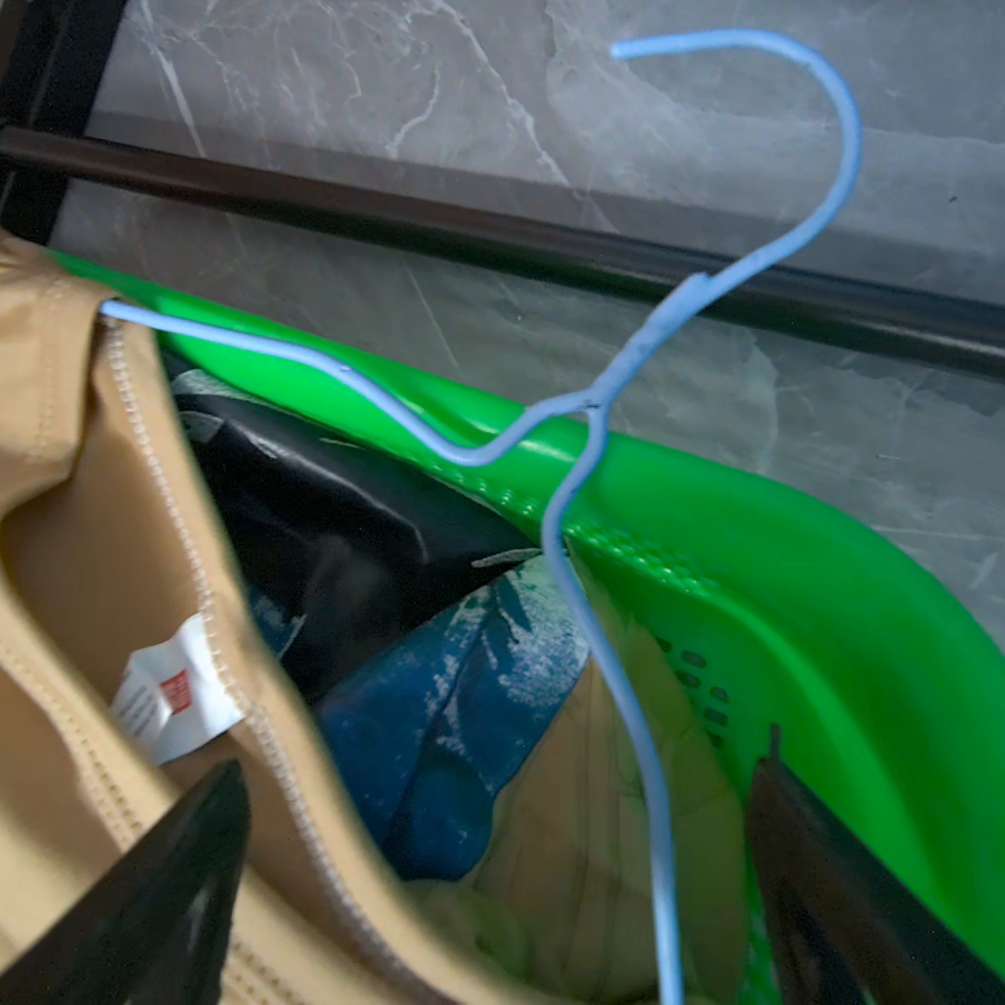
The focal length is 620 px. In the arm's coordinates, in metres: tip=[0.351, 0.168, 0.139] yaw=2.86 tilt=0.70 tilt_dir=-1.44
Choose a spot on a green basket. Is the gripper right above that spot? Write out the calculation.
Green basket: at (942, 719)
Spot straight below the gripper: (582, 700)
Gap right in the picture ≈ 0.070 m
Gap up in the picture ≈ 0.008 m (measured parallel to the ground, though from here the point appears below the landing spot)
Picture right, in the arm's axes = (cos(yaw), sin(yaw)) = (cos(2.86), sin(2.86)) = (-0.961, 0.278)
Picture up, in the arm's axes = (-sin(yaw), cos(yaw)) = (-0.278, -0.961)
Move = gap right × picture right + gap up × picture up = 0.070 × (-0.961, 0.278) + 0.008 × (-0.278, -0.961) = (-0.069, 0.012) m
New position = tip + move = (0.351, 0.168) + (-0.069, 0.012) = (0.282, 0.180) m
Length of the move = √((-0.069)² + 0.012²) = 0.070 m
Lined up (within 0.02 m)? 0.070 ≥ 0.02, so no
